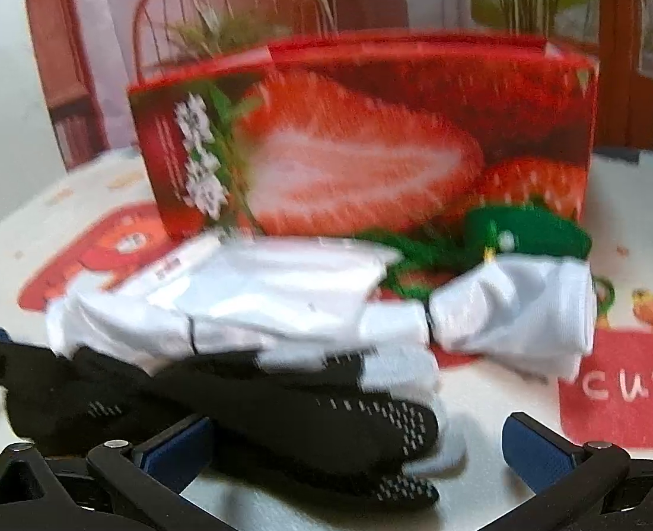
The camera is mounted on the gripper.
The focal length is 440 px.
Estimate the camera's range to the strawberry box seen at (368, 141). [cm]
~25 centimetres
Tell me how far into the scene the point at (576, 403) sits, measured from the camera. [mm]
~165 millimetres
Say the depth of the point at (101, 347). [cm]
~23 centimetres
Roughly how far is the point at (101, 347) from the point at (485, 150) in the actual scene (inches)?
~10 inches
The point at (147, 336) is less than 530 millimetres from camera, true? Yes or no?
yes
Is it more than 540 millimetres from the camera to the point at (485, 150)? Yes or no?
no
